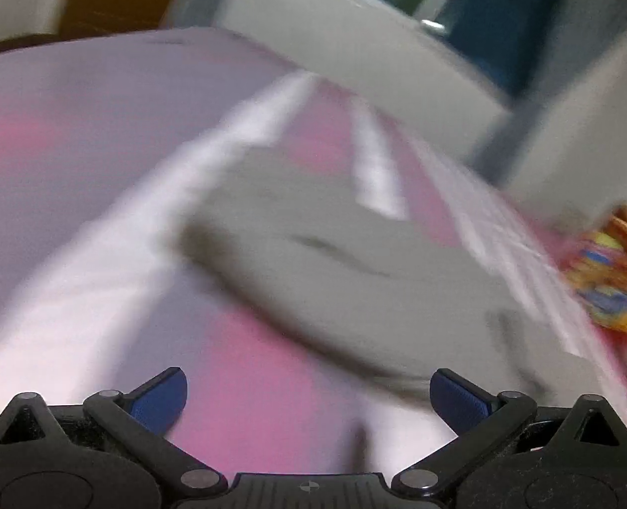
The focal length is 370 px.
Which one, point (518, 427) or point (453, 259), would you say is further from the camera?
point (453, 259)

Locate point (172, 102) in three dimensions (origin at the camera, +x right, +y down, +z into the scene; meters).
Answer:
(-0.167, -0.185, 0.399)

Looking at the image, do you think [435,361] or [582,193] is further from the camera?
[582,193]

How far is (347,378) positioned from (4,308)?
0.197 m

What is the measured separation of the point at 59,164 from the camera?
0.225 metres

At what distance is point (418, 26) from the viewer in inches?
64.71

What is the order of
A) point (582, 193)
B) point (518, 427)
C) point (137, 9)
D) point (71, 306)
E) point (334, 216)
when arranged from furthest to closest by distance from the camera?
point (582, 193)
point (137, 9)
point (334, 216)
point (71, 306)
point (518, 427)

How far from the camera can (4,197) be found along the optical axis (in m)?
0.175

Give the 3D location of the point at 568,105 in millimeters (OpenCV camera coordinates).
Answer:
(1570, -961, 1786)

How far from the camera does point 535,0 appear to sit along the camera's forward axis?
4.910 feet

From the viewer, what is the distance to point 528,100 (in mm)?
1738

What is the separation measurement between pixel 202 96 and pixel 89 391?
427mm

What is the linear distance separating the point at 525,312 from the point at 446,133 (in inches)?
67.87

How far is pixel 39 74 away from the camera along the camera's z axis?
29.4cm

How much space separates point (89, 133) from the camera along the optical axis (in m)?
0.271

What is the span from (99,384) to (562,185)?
2418 millimetres

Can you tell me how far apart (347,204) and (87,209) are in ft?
0.852

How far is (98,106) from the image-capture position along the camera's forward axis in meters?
0.312

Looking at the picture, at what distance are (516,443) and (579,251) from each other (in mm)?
1266

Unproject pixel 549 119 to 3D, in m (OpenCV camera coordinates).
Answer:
(1.437, -0.858, 1.852)

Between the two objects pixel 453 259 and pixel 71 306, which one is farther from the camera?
pixel 453 259

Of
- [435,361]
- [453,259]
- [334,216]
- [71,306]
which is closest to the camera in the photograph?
[71,306]

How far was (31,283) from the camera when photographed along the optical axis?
153mm
